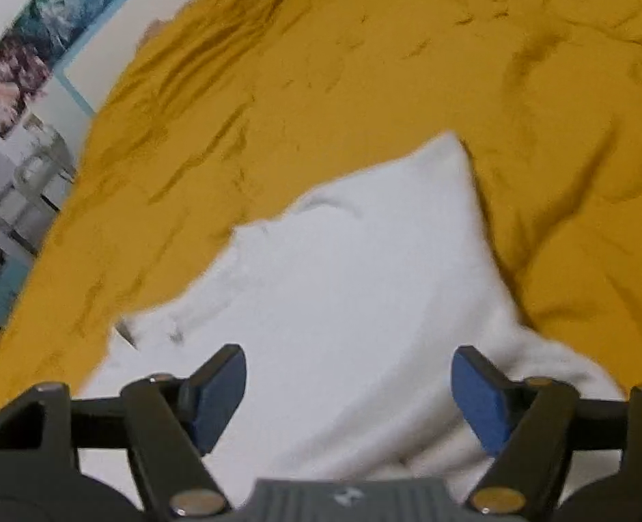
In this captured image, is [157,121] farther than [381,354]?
Yes

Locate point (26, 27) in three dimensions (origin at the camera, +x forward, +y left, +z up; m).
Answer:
(1.615, 1.182, 0.893)

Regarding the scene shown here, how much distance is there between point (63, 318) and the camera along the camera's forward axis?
77.0 cm

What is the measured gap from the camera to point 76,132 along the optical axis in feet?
6.15

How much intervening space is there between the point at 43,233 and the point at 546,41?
1946 millimetres

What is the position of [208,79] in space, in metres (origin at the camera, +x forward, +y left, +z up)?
(1.255, 0.299, 0.470)

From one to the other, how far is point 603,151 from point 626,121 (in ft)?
0.07

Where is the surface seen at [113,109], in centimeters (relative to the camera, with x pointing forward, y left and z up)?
(144.4, 65.2, 45.9)

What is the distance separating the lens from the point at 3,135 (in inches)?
73.95

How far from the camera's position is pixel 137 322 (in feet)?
1.58

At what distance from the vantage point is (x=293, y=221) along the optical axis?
411mm

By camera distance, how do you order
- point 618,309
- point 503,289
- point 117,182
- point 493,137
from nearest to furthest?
point 618,309 < point 503,289 < point 493,137 < point 117,182

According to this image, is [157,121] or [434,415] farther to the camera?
[157,121]

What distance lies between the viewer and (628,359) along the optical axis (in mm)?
163

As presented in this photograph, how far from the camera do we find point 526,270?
228 mm

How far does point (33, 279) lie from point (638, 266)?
1.27 metres

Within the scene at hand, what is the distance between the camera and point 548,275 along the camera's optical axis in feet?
0.71

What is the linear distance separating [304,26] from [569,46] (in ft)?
2.72

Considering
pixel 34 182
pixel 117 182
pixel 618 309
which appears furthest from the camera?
pixel 34 182

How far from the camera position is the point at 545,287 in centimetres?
21.3

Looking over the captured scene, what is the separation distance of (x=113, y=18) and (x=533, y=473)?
1956 millimetres

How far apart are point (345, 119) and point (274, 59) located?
0.57 m
